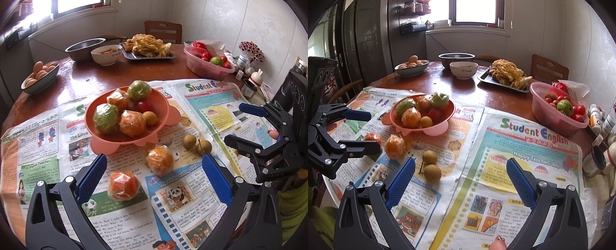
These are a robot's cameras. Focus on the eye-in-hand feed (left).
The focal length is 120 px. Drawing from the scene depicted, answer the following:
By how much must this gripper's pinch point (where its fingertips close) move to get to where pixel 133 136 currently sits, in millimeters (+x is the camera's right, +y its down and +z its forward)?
(-31, -14, 54)

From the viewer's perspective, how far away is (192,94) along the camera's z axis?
0.974 ft

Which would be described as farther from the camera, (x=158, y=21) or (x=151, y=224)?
(x=158, y=21)

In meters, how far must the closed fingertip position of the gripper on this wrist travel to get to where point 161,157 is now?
0.019

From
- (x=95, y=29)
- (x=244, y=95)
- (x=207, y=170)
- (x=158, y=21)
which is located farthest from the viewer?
(x=158, y=21)

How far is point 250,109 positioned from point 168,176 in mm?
189

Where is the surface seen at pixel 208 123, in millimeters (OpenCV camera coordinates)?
(118, 0, 239)

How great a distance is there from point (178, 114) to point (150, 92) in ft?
0.224

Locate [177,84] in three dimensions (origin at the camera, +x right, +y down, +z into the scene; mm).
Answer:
(65, -107, 311)

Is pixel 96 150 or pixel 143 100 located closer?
pixel 96 150

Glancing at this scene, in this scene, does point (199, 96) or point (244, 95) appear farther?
point (244, 95)

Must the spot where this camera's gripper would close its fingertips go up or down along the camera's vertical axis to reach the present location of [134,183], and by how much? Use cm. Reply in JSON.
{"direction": "down", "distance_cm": 3.6}

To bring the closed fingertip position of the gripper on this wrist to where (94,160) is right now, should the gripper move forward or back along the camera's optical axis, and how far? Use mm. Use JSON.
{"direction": "back", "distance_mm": 38}

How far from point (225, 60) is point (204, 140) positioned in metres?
0.392

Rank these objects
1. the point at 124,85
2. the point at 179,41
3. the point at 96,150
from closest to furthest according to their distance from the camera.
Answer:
the point at 96,150, the point at 124,85, the point at 179,41

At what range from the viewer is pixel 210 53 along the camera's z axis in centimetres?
41.1

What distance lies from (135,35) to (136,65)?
0.979 meters

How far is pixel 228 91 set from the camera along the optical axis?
33.3 centimetres

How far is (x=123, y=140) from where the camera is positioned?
182 mm

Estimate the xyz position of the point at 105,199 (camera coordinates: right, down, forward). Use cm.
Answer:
(-6.8, 10.6, 13.1)

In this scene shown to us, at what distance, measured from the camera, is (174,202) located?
13.9 cm

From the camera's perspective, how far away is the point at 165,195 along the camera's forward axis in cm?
14.6

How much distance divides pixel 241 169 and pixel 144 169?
0.193 meters

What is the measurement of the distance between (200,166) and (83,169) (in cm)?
17.1

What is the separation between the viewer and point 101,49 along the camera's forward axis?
361 millimetres

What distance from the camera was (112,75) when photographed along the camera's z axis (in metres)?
0.323

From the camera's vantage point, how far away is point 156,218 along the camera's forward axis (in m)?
0.124
